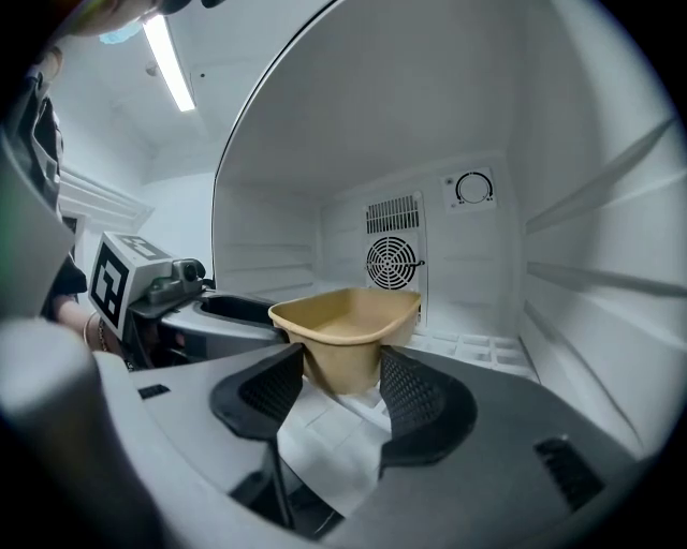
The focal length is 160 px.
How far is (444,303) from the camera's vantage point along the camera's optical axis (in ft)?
0.65

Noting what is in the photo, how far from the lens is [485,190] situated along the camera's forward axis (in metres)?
0.15

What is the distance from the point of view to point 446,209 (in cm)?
18.5

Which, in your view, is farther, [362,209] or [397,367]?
[362,209]

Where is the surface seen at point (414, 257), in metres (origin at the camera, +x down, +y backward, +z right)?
(-0.018, -0.217, 0.099)

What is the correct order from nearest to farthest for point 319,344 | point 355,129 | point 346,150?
point 319,344
point 355,129
point 346,150

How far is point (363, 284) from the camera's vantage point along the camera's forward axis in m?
0.29

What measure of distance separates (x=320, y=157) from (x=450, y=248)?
19.9 centimetres

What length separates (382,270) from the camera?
0.25 m

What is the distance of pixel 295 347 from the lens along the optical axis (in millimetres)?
90

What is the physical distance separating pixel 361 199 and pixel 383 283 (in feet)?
0.50

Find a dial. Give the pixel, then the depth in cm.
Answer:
[472, 190], 15.8 cm

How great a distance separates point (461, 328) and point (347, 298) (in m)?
0.16

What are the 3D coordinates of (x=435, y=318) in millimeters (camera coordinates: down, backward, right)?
(69, -208, 129)

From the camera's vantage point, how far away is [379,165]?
0.20m

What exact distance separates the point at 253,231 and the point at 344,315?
20.7 cm

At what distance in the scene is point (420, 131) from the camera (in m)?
0.12

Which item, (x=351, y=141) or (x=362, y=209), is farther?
(x=362, y=209)

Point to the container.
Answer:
(346, 323)
